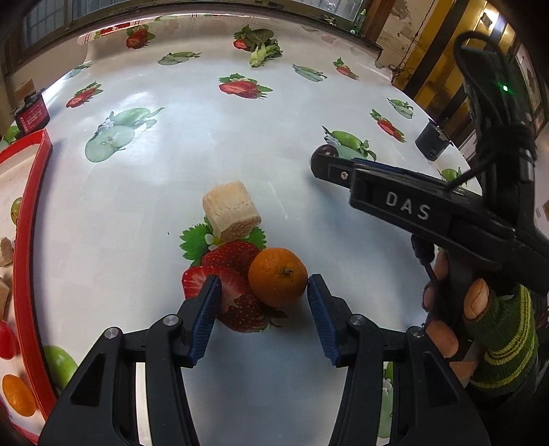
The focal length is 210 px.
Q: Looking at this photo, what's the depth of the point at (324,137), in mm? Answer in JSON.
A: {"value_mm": 227}
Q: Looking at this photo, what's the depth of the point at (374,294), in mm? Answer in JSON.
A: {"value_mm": 145}
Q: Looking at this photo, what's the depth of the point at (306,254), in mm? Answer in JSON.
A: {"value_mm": 150}
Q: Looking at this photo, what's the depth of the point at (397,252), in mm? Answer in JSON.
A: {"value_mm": 171}
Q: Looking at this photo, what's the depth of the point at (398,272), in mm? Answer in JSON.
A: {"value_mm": 160}
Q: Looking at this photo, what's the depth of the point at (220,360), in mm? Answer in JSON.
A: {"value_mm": 104}
